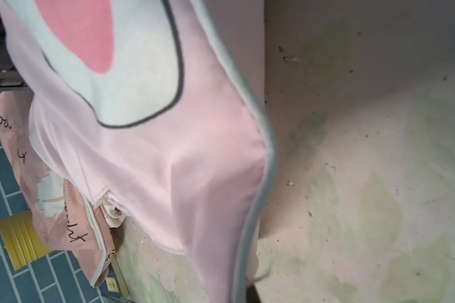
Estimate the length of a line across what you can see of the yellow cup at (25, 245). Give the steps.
Actual size ≈ 10.5 cm
Edge pixels: (12, 216), (33, 261)
Size in pixels = √((33 − 12)² + (261 − 216)²) = 50 px
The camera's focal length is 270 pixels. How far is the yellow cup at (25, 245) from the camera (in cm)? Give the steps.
Distance from the camera = focal length × actual size / size in pixels = 270 × 10.5 / 50 = 56.7 cm
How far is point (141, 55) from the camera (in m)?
0.08
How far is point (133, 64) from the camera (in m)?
0.08
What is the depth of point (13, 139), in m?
0.48
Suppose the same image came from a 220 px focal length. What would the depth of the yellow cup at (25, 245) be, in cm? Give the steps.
Distance from the camera = focal length × actual size / size in pixels = 220 × 10.5 / 50 = 46.2 cm
